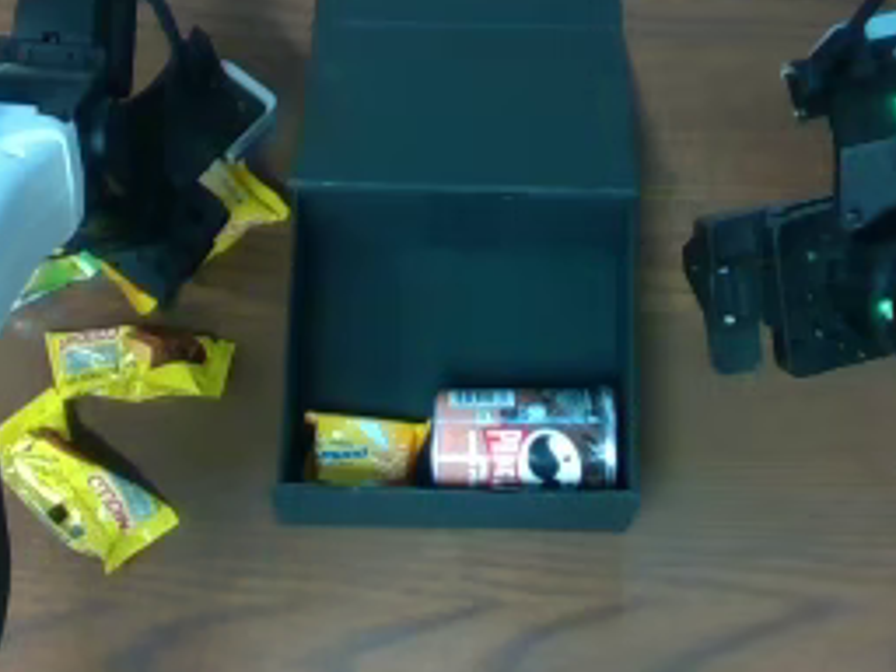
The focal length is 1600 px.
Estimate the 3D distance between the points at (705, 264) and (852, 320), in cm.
6.1
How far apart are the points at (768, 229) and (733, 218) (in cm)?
1.6
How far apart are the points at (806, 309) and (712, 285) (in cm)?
3.8
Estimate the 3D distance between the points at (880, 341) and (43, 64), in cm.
40.8
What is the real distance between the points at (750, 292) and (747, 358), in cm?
3.0
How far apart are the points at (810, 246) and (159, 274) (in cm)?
39.0
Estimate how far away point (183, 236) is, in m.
0.866
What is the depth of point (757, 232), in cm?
63.1
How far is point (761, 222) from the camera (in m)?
0.627
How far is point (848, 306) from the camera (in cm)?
61.7
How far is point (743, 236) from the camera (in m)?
0.630
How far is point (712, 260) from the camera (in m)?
0.629
